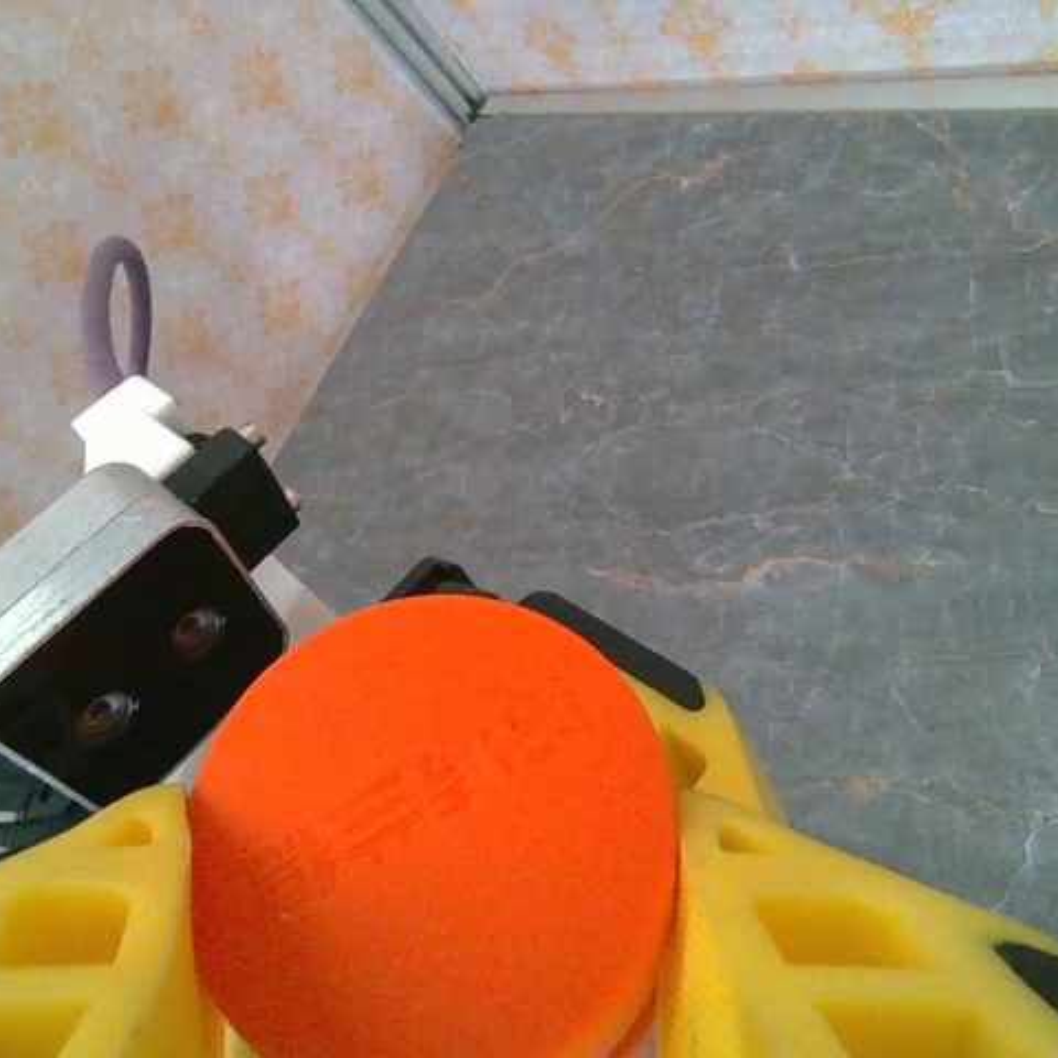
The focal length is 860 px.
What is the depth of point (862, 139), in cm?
50.0
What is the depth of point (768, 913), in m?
0.069
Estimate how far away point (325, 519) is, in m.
0.681
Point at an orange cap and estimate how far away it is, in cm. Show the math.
Position in the image: (433, 803)
Opposite edges: (192, 826), (675, 826)
Size in pixels = 675 - 192 = 483 px
Actual size ≈ 4.5 cm
Depth = focal length · actual size / size in pixels = 860 · 4.5 / 483 = 8.0 cm
